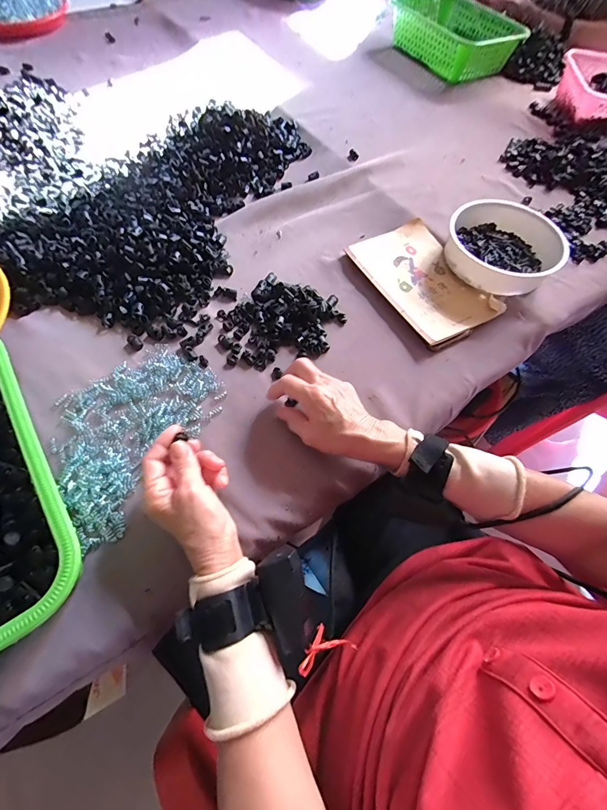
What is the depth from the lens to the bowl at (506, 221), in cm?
53.0
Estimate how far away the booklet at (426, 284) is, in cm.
51.9
